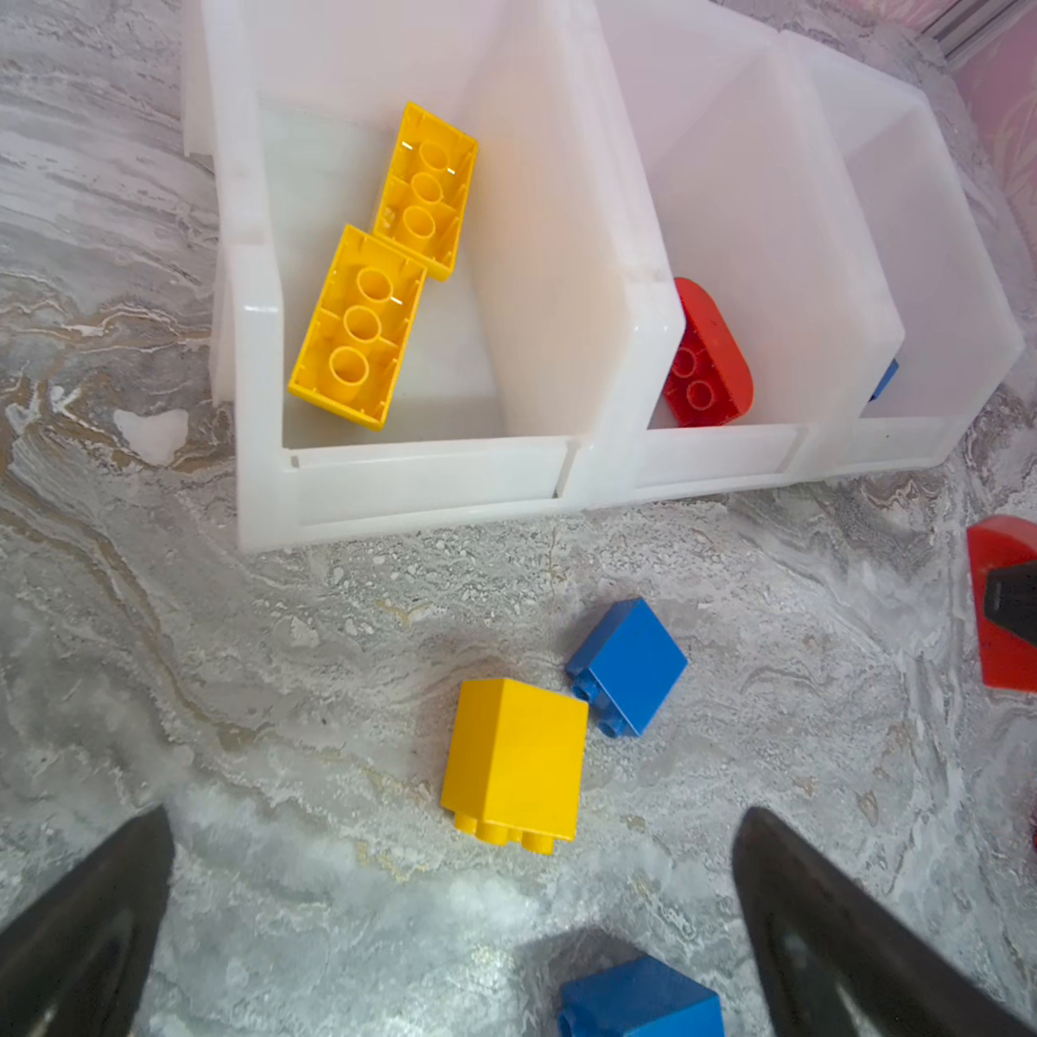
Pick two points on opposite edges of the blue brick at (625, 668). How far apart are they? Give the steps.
Actual span ~ 3.7 cm
Opposite edges: (586, 639), (666, 699)
Apparent span = sqrt((666 - 586)**2 + (699 - 639)**2) = 100 px
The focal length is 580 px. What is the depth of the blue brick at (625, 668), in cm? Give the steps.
Distance from the camera = focal length * actual span / apparent span = 580 * 3.7 / 100 = 21.5 cm
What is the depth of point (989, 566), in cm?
17.8
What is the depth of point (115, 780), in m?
0.159
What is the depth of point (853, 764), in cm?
27.6
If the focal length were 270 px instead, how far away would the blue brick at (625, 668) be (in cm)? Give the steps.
Distance from the camera = focal length * actual span / apparent span = 270 * 3.7 / 100 = 10.0 cm
